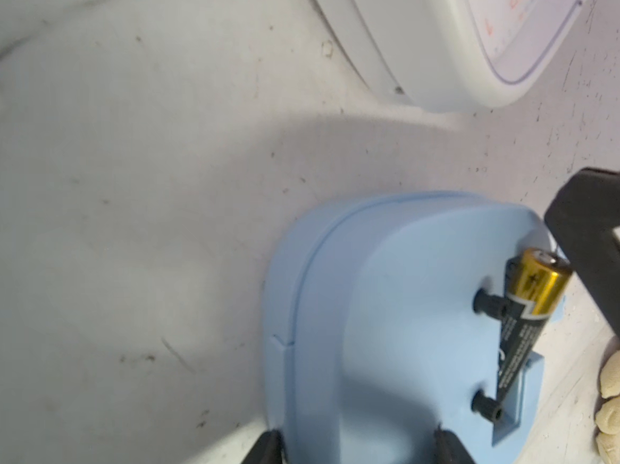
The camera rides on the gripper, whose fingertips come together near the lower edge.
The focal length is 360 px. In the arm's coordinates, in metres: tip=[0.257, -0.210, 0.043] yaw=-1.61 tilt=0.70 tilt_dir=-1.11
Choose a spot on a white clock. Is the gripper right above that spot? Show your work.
White clock: pixel (452, 14)
Going straight down, the gripper lands at: (361, 452)
Gap right in the picture ≈ 0.012 m
Gap up in the picture ≈ 0.098 m
Picture right, in the arm's axes = (cos(yaw), sin(yaw)) = (cos(-1.61), sin(-1.61)) = (-0.039, -0.999)
Picture up, in the arm's axes = (-sin(yaw), cos(yaw)) = (0.999, -0.039)
Move = gap right × picture right + gap up × picture up = 0.012 × (-0.039, -0.999) + 0.098 × (0.999, -0.039) = (0.097, -0.016) m
Target = tip + move = (0.257, -0.210) + (0.097, -0.016) = (0.354, -0.226) m
Distance to move = √(0.097² + (-0.016)²) = 0.098 m
Lined up (within 0.02 m)? 0.098 ≥ 0.02, so no
